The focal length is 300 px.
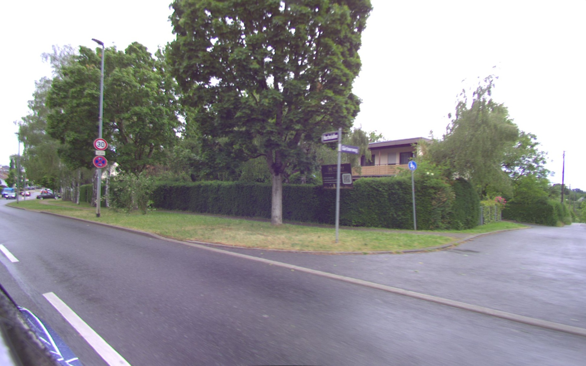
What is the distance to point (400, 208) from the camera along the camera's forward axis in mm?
14556

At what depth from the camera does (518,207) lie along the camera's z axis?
3379cm

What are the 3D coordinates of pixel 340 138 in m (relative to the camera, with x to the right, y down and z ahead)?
(1.36, -1.09, 7.91)

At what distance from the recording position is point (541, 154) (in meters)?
35.9

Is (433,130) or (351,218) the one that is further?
(433,130)

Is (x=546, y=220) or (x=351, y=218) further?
(x=546, y=220)

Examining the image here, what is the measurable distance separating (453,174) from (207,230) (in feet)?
40.4

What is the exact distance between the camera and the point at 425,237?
9.61 m

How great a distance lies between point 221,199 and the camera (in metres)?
21.3

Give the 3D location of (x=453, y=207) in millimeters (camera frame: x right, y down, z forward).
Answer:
(8401, 1255, 15497)

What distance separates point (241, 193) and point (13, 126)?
57894 mm

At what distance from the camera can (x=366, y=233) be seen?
38.0 ft

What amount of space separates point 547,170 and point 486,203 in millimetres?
17352

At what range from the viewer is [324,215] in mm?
15524

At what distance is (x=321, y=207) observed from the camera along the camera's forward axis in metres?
15.7

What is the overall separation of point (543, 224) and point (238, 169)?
35.9 m

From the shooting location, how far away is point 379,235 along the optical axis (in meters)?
10.7

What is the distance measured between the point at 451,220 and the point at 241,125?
39.0 feet

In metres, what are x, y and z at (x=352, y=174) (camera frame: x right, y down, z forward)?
(3.07, -0.35, 14.58)

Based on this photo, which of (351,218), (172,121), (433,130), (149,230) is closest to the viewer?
(149,230)

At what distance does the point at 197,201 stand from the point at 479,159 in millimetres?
18578

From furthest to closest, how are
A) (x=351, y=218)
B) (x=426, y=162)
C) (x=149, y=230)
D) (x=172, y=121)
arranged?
(x=172, y=121) → (x=426, y=162) → (x=351, y=218) → (x=149, y=230)

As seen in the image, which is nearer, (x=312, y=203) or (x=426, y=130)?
(x=312, y=203)
